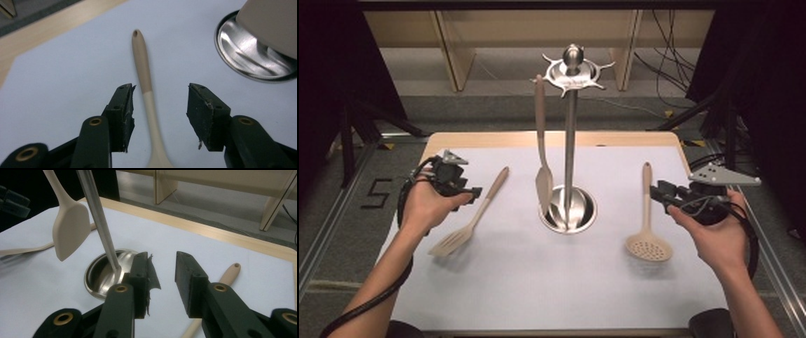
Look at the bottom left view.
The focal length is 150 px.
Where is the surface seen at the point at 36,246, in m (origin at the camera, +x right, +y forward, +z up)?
(-0.316, 0.427, 0.021)

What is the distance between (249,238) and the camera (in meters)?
0.44

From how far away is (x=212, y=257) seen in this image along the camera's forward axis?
37.1cm

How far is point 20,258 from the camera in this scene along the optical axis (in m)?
0.40

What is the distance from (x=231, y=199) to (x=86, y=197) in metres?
2.13

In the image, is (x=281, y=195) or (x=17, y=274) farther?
(x=281, y=195)

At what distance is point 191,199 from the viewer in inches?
77.31

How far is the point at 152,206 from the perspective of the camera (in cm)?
189.0

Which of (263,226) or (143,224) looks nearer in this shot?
(143,224)

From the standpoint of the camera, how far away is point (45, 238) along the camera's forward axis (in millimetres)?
450

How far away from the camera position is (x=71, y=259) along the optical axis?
38.6 cm

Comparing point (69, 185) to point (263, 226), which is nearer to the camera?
point (69, 185)

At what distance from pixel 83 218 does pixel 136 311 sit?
24.0 centimetres

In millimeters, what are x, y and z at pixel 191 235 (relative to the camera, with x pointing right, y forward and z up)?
(120, 432, 53)

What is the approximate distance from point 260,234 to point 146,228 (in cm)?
143.3

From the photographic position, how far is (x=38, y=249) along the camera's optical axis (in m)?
0.41

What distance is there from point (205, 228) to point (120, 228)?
0.26 metres

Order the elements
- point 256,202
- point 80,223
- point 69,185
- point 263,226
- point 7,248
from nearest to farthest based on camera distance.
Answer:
point 80,223 < point 7,248 < point 69,185 < point 263,226 < point 256,202

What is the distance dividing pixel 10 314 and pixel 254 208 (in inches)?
85.63

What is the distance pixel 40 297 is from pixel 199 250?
1.232ft

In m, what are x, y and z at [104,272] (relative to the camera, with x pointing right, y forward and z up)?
(-0.099, 0.347, -0.042)

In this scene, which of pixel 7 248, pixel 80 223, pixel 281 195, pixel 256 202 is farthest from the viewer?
pixel 256 202

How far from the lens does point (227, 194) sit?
2.03 meters
